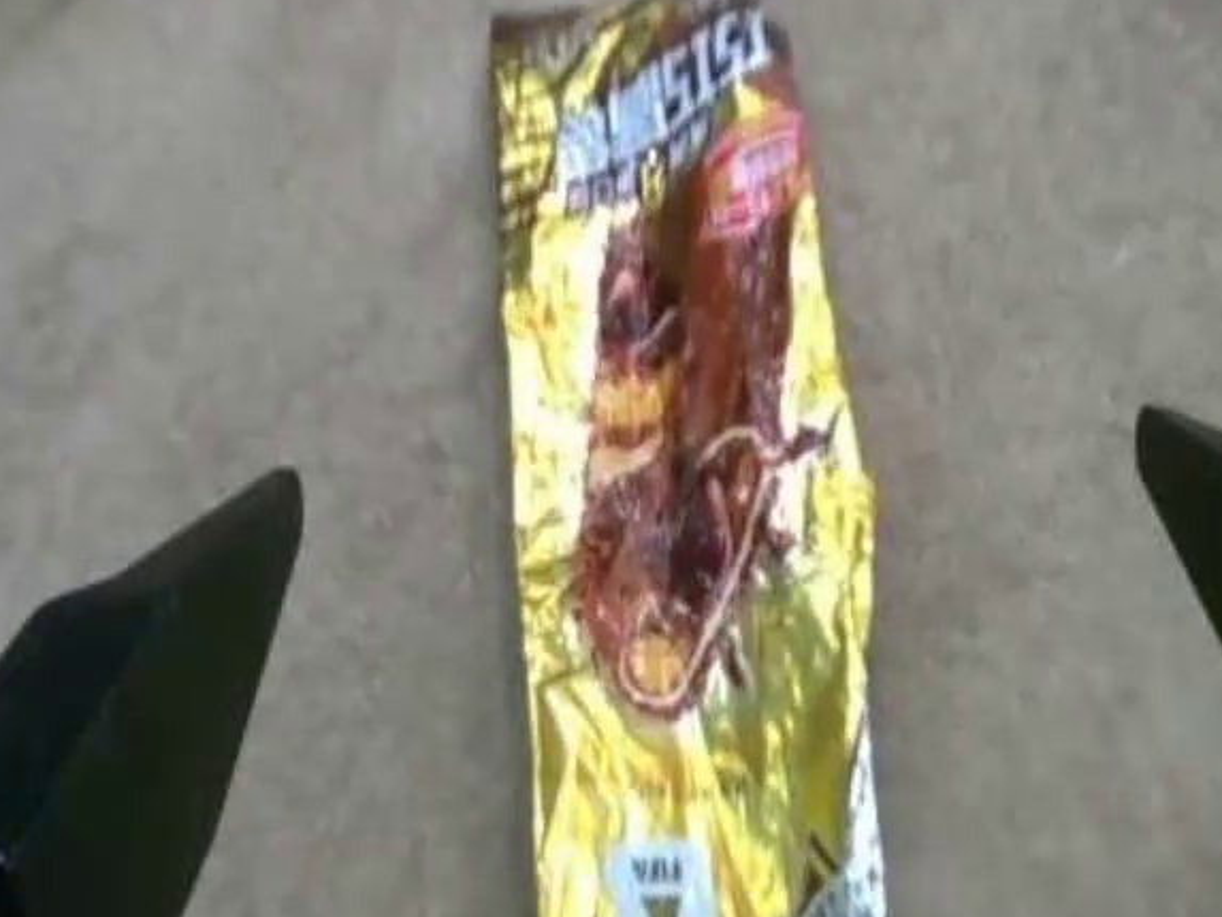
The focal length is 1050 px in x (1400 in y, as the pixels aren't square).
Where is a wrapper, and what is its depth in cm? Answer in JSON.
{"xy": [683, 297], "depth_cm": 22.2}
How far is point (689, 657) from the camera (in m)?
0.191
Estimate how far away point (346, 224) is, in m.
0.250
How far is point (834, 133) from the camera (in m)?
0.248
